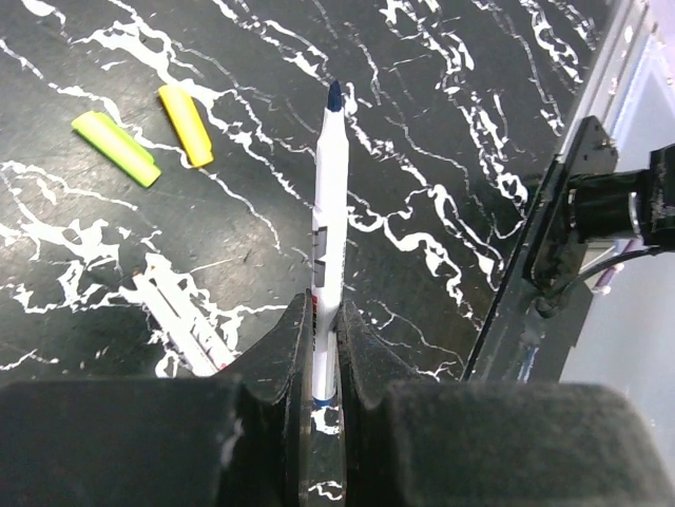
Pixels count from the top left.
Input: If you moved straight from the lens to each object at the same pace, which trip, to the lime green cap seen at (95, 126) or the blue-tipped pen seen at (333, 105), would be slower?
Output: the lime green cap
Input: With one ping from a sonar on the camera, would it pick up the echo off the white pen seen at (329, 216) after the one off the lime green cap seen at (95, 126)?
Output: no
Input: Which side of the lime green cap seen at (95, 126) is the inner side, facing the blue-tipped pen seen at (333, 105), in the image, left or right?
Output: right
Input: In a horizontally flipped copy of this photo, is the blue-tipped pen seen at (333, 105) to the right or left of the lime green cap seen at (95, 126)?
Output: left
